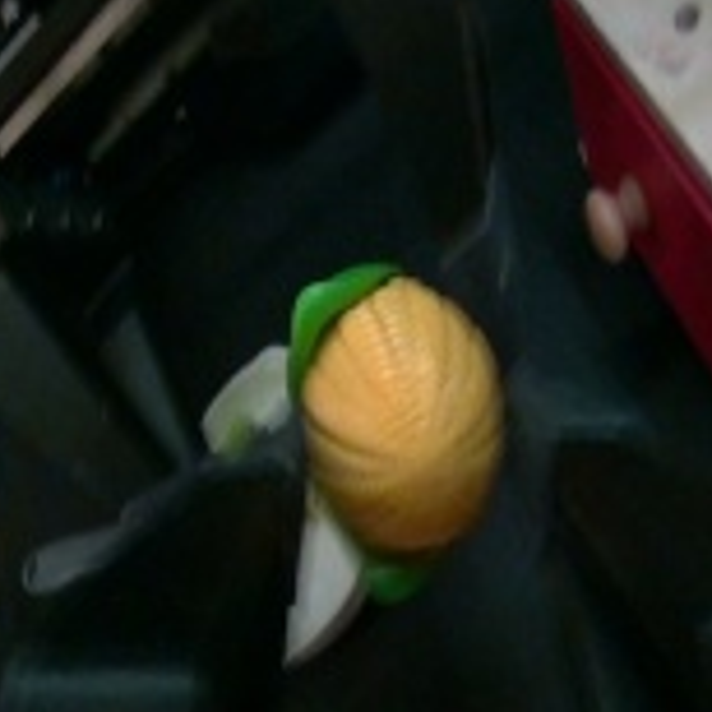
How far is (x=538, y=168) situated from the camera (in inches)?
14.13

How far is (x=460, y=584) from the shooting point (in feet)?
0.969

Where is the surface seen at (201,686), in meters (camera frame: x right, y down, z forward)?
(-0.016, 0.025, 0.074)

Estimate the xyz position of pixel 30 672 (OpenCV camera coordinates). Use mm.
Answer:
(-33, 24, 74)

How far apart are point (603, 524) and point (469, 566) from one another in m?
0.200

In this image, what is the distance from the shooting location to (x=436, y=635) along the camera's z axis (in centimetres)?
29.2

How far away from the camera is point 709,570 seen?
7.9cm

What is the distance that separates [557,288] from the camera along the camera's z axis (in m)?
0.330

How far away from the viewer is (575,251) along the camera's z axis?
333mm

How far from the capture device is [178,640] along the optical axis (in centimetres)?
7.7

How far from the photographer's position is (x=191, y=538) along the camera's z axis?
96 mm

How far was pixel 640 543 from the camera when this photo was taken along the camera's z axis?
91 millimetres

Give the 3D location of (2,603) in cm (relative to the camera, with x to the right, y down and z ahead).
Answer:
(-18.9, 9.9, 39.5)
